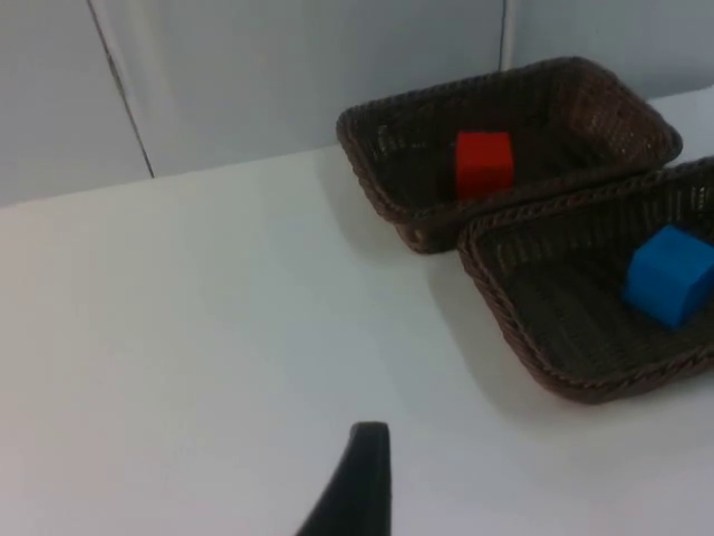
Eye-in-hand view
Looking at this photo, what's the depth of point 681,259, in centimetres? 52.8 cm.
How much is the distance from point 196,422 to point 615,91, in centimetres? 51.2 cm.
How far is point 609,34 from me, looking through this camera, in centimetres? 75.9 cm.
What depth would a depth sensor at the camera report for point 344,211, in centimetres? 69.8 cm.
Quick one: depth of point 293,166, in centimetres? 75.7 cm.
